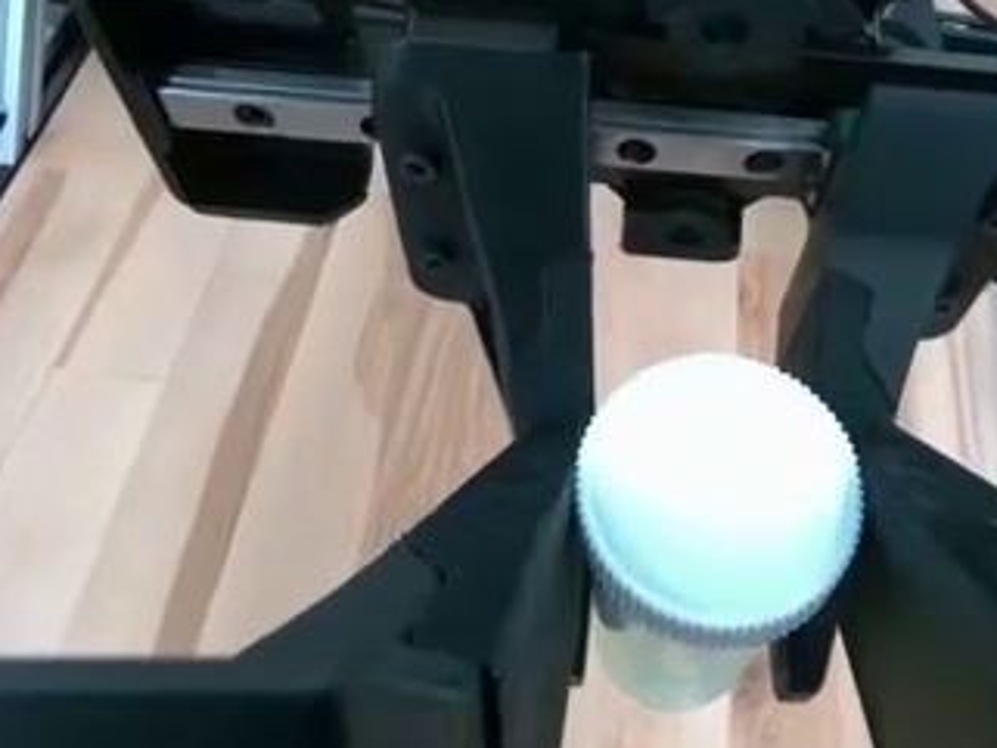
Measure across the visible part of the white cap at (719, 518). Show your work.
Physical size: about 2.6 cm
Endpoints: (719, 355), (719, 644)
Size in the image = 644 - 355 = 289 px
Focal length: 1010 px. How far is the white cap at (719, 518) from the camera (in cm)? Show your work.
Distance from the camera = focal length * physical size / size in the image = 1010 * 2.6 / 289 = 9.1 cm
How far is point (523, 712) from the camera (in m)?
0.08
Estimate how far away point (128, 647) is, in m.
0.33
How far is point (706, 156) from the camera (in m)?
0.16
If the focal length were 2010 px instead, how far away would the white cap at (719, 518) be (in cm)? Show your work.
Distance from the camera = focal length * physical size / size in the image = 2010 * 2.6 / 289 = 18.1 cm
